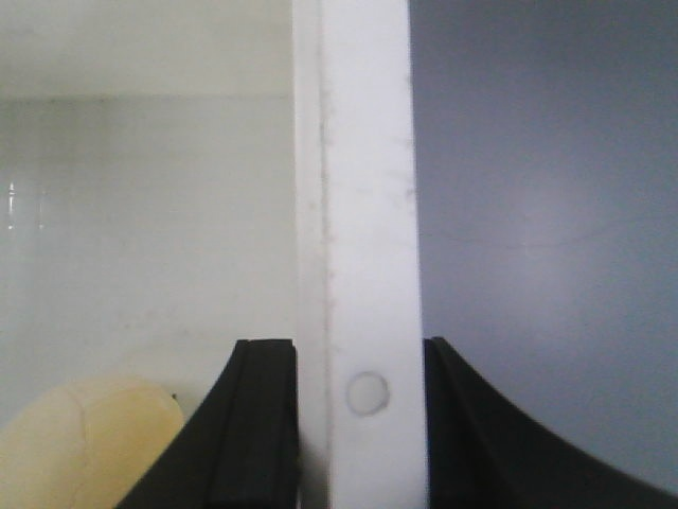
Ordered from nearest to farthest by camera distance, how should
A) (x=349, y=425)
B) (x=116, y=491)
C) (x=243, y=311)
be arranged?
(x=349, y=425), (x=116, y=491), (x=243, y=311)

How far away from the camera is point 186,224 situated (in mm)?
303

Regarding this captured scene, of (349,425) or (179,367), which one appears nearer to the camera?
(349,425)

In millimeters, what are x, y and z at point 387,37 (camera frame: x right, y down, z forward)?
(8, -33, 86)

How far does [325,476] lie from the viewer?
0.258 ft

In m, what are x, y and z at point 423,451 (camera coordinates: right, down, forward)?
(0.012, 0.031, 0.075)

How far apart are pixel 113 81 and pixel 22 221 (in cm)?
10.2

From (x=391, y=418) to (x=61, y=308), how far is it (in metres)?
0.283

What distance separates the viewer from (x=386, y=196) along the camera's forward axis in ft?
0.268

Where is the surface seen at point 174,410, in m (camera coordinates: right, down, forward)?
(-0.085, 0.090, 0.272)

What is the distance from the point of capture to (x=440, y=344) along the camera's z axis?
109 millimetres

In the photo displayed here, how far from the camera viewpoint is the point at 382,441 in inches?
2.97

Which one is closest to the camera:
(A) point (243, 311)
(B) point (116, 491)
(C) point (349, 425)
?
(C) point (349, 425)

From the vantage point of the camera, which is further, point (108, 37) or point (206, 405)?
point (108, 37)

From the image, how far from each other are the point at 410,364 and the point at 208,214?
24.5 centimetres

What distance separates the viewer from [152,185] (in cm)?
30.8

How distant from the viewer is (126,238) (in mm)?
305

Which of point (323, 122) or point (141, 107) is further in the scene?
point (141, 107)

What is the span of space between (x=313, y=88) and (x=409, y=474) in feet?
0.197

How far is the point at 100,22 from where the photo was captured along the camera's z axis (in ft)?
0.790

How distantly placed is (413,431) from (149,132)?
283 millimetres

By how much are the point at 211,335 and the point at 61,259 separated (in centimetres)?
10.1

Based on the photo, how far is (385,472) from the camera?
7.4 cm
